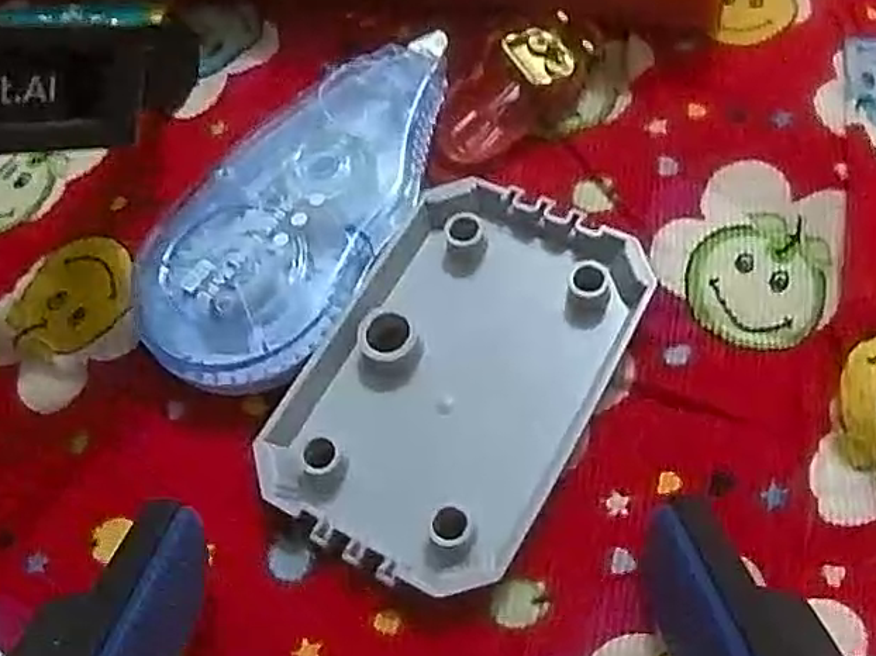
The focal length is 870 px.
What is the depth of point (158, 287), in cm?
15.1
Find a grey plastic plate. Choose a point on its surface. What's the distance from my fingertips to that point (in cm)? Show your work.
Where the fingertips would meet: at (437, 528), depth ≈ 12.9 cm
Grey plastic plate: at (451, 379), depth ≈ 14.1 cm
Ahead = object depth − fingertip depth = 14.1 − 12.9 = 1.2 cm
Right of the fingertips ≈ 0.2 cm
Down from the fingertips ≈ -2.2 cm
Straight-line distance = √(ahead² + right² + down²) = √(1.2² + 0.2² + (-2.2)²) = 2.5 cm
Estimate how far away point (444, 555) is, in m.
0.123
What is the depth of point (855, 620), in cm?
10.8
